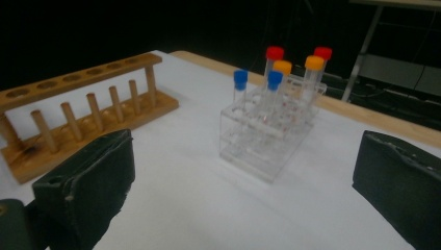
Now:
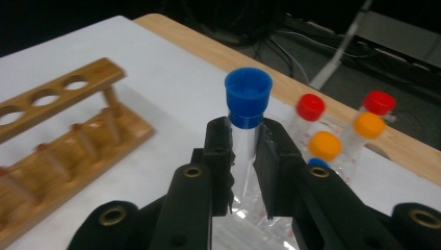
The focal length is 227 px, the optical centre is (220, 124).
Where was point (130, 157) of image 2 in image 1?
[161, 118]
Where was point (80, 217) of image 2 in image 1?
hidden
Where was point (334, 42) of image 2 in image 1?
[343, 85]
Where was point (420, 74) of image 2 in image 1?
[435, 109]
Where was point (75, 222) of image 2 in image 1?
hidden
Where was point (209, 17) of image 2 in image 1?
hidden
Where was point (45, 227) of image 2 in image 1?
hidden
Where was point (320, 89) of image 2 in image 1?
hidden
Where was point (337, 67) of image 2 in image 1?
hidden
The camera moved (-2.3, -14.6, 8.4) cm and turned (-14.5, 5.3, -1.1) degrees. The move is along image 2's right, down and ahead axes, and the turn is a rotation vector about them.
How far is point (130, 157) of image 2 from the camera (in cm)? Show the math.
Same point in image 1: (161, 118)
Lens distortion: small
With the camera's turn undone = (161, 118) rotated by (14.5, -5.3, 1.1) degrees = (136, 56)
Shift in y = 56 - 157 = -101 px
Pixels from centre = 56 - 124 = -68 px
Depth = (focal length × move down - pixels from centre × move ahead) / shift = (227 × (-14.6) - (-68) × 8.4) / (-101) = (-3314.2 - (-571.2)) / (-101) = -2743 / (-101) = 27.2 cm
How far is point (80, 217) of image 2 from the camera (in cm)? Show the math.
Same point in image 1: hidden, so can't triangulate
Depth ≈ 22.2 cm
